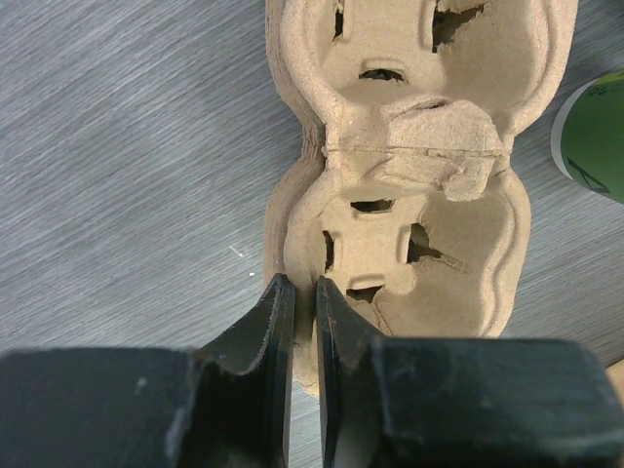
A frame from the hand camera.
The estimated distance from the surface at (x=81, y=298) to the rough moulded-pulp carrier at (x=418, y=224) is 21.7 cm.
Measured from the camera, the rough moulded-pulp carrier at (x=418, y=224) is 19.1 cm away.
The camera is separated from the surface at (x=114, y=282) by 24.5 cm.
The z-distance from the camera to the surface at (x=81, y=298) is 24.8 cm.
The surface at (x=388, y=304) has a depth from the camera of 19.3 cm.
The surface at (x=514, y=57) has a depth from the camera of 13.8 cm.
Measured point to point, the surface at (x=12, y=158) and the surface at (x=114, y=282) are 9.2 cm apart.
